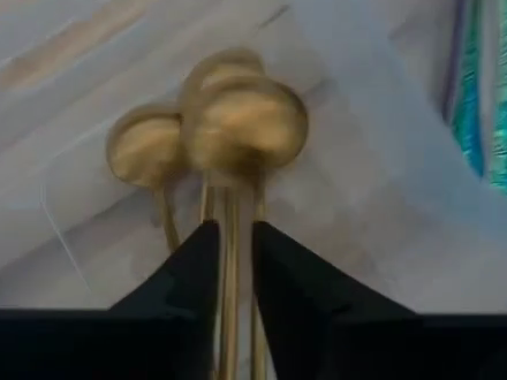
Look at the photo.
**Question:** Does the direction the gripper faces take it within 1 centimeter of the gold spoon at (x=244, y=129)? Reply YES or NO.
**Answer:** NO

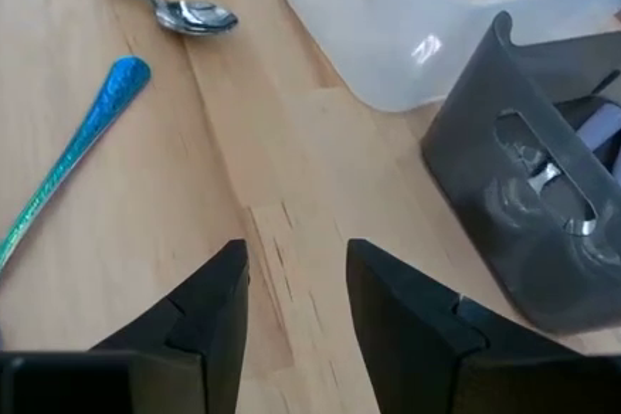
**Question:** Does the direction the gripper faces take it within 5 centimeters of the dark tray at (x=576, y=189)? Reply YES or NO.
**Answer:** NO

